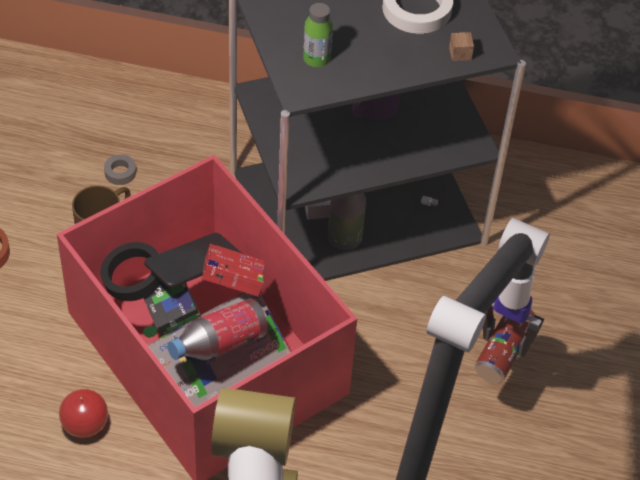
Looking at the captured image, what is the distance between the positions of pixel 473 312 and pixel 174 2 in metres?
2.22

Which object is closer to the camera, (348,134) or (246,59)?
(348,134)

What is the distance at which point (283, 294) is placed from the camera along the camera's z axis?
256.0cm

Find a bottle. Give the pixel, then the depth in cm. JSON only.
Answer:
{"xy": [220, 331], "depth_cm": 236.0}

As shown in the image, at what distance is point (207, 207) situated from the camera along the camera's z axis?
103.75 inches

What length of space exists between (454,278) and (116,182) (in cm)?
63.5

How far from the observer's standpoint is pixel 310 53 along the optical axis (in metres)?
2.33

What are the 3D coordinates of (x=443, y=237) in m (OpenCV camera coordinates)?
(0.220, -0.004, 2.732)

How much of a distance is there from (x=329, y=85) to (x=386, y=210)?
48.3 centimetres

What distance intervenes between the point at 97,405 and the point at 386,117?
68.1 centimetres

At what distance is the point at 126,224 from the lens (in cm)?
252.3

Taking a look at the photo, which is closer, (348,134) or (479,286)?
(479,286)

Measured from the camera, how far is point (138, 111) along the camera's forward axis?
2.90 metres

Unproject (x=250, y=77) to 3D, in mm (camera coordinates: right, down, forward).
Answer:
(-133, -310, 2926)

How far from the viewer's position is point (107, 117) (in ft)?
9.46

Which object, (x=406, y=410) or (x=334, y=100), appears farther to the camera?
(x=406, y=410)

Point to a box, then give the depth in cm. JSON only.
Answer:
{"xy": [171, 307], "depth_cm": 246.0}

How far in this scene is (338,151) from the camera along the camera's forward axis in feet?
8.36

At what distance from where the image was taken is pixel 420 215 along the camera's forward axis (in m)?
2.76
